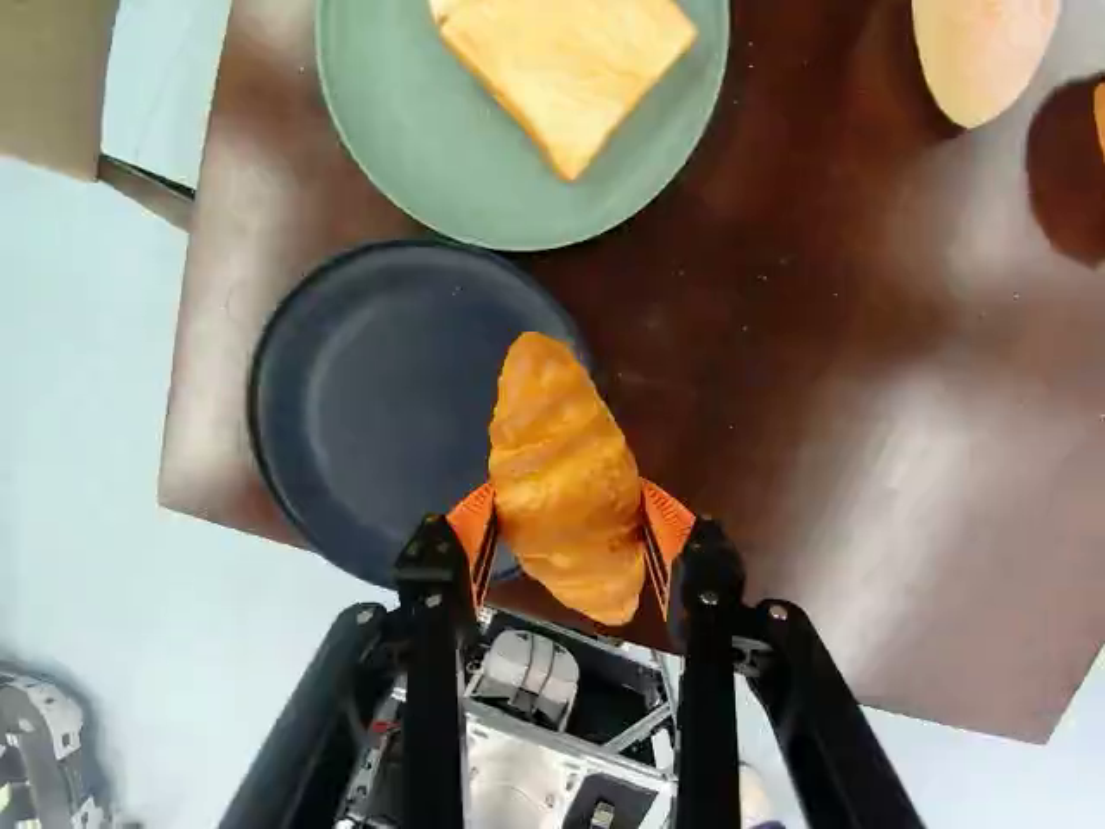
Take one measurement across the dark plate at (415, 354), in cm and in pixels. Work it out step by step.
Actual span ≈ 24.0 cm
Edge pixels: (281, 504), (502, 259)
Span in pixels = √((502 − 281)² + (504 − 259)²) = 330 px
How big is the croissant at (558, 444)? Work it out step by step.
Actual span ≈ 12.9 cm
Edge pixels: (538, 333), (589, 615)
Span in pixels = √((589 − 538)² + (615 − 333)²) = 287 px
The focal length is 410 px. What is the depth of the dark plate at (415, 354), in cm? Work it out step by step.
Depth = focal length × actual span ÷ span in pixels = 410 × 24.0 ÷ 330 = 29.8 cm
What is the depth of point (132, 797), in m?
1.27
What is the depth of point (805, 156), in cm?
26.8
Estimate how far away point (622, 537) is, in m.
0.17
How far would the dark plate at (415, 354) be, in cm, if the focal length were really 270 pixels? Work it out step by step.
Depth = focal length × actual span ÷ span in pixels = 270 × 24.0 ÷ 330 = 19.6 cm
